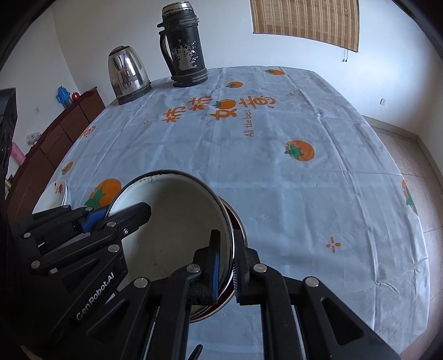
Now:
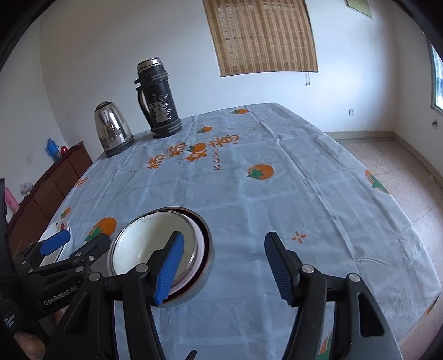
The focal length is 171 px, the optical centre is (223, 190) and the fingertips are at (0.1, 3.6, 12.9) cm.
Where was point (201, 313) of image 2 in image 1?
[214, 317]
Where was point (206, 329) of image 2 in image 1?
[219, 334]
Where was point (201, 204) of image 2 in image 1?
[226, 178]
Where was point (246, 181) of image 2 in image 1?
[283, 159]
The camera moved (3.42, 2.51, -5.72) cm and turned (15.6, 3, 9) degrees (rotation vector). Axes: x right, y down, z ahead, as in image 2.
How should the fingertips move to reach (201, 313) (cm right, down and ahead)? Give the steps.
Match in image 1: (214, 317)
Lens distortion: too large to triangulate
Estimated depth ~ 15.9 cm
Right of the camera ~ -2.6 cm
Down from the camera ~ 14.2 cm
Offset = (right, down, depth) - fingertips = (-2.6, 14.2, 15.9) - (0.1, 3.6, 12.9) = (-2.7, 10.6, 3.0) cm
Would the fingertips close on that exact spot? no
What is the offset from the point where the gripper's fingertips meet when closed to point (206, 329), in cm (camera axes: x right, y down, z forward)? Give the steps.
Match in image 1: (219, 334)
Lens distortion: too large to triangulate
Estimated depth ~ 14.3 cm
Right of the camera ~ -1.9 cm
Down from the camera ~ 15.5 cm
Offset = (right, down, depth) - fingertips = (-1.9, 15.5, 14.3) - (0.1, 3.6, 12.9) = (-2.0, 11.9, 1.4) cm
Would the fingertips close on that exact spot? no
